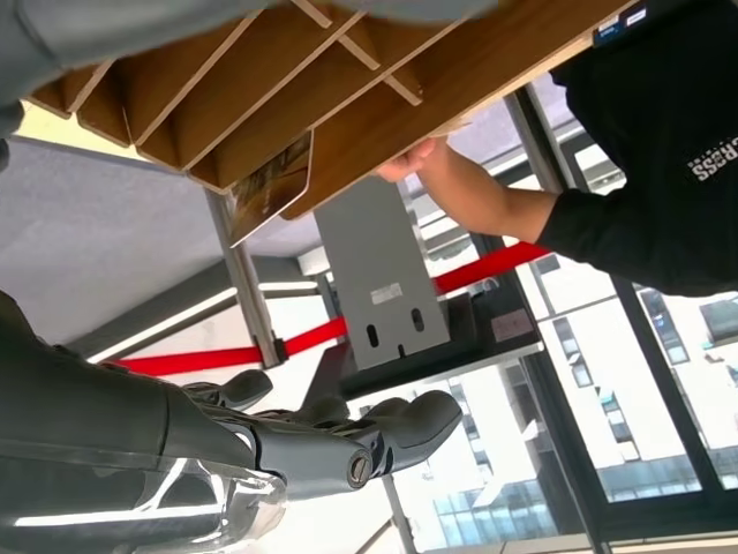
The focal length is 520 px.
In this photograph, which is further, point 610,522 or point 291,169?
point 610,522

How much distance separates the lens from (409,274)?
1.05 m

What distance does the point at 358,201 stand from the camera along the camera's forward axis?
1122 millimetres

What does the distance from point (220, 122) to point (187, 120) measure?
0.03 metres

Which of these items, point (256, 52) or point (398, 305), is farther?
point (398, 305)

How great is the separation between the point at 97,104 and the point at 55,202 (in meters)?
2.00

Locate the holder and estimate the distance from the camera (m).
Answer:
(376, 69), 0.195 m

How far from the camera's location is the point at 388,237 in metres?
1.08

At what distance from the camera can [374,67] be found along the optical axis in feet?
0.63

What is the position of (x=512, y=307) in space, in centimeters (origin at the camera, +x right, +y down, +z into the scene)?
(29.1, 6.3, 108.1)

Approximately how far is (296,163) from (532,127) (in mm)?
890

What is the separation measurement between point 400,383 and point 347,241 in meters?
0.32

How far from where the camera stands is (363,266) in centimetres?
109.2

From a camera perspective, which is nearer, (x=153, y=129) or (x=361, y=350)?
(x=153, y=129)

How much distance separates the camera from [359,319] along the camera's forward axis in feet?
3.52

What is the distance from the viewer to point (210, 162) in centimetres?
25.4

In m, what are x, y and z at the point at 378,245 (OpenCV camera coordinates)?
(0.018, -0.067, 1.086)

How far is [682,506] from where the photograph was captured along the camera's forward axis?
9.353ft

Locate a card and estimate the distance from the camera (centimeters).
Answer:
(270, 186), 22.7 centimeters
